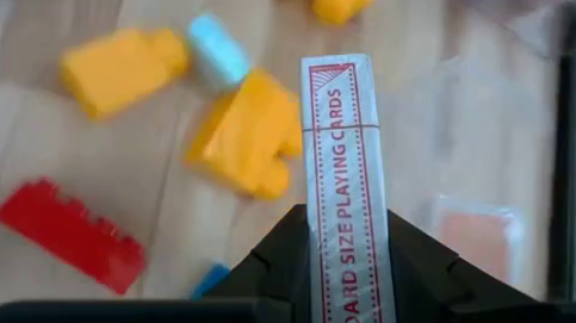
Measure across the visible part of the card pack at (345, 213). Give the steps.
Real size ≈ 1.8 cm
Endpoints: (306, 217), (386, 210)
Size in pixels = sqrt((386 - 306)^2 + (217 - 210)^2) = 80 px
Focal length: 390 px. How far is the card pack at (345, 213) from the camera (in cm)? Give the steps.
Distance = focal length * real size / size in pixels = 390 * 1.8 / 80 = 8.8 cm
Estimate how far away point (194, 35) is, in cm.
20.4
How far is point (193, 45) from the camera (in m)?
0.209
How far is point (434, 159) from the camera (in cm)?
34.9
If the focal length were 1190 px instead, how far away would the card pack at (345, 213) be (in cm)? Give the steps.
Distance = focal length * real size / size in pixels = 1190 * 1.8 / 80 = 26.8 cm
